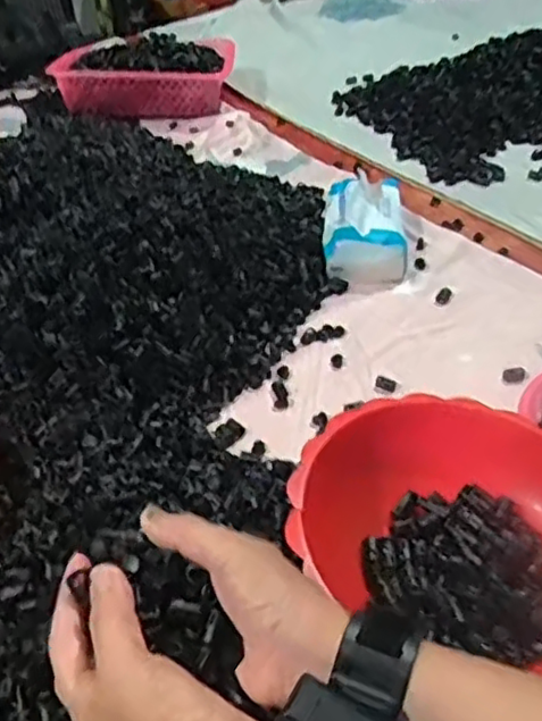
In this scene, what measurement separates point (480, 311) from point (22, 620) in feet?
1.784

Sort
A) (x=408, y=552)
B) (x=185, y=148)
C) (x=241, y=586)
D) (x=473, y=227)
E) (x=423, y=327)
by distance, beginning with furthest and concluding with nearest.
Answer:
(x=185, y=148) → (x=473, y=227) → (x=423, y=327) → (x=408, y=552) → (x=241, y=586)

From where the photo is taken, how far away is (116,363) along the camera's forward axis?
2.187ft

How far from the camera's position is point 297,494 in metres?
0.467

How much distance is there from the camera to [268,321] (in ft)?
2.485

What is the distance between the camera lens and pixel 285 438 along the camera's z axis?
64.7 cm

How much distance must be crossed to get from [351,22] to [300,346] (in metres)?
1.192

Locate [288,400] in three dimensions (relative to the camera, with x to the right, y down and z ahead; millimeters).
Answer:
(16, 38, 692)

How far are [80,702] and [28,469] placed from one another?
0.258m

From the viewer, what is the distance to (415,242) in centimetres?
91.6

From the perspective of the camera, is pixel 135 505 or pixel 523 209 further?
pixel 523 209

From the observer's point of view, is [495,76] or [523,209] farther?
[495,76]

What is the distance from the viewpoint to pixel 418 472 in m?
0.558

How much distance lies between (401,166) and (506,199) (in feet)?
0.590

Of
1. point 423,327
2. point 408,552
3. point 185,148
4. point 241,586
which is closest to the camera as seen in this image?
point 241,586

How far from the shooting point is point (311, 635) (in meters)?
0.344

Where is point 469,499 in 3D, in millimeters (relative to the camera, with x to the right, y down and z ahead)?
(153, 107, 554)

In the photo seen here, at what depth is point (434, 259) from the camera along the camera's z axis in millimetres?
877

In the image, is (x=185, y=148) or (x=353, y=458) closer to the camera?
(x=353, y=458)

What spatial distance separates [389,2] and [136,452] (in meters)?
1.696

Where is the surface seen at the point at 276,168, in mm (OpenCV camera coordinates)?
(8, -284, 1093)

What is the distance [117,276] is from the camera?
2.349 feet

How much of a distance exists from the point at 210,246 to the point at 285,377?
6.70 inches
